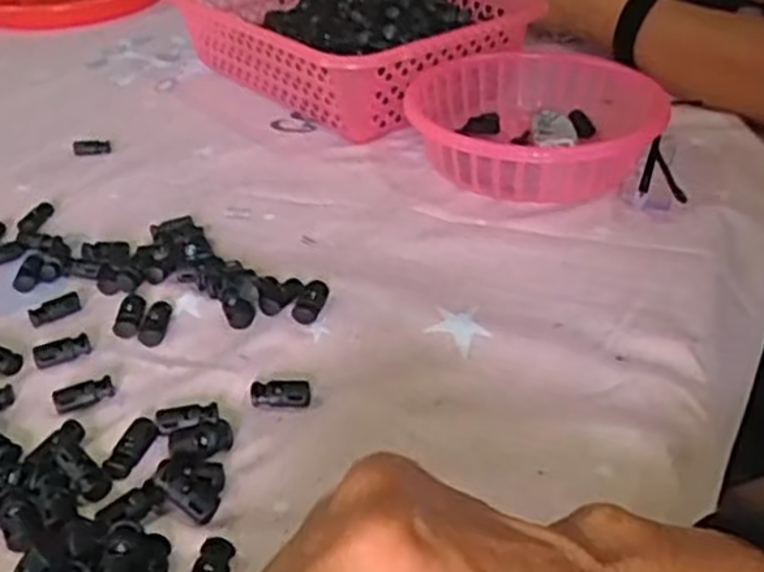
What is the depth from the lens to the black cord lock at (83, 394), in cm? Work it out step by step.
Opposite edges: (53, 404), (114, 385)
True size parallel to the image plane: about 3.0 cm
Size in pixels = sqrt((114 - 53)^2 + (404 - 385)^2) = 64 px
Focal length: about 830 px
Depth = focal length * true size / size in pixels = 830 * 3.0 / 64 = 38.9 cm
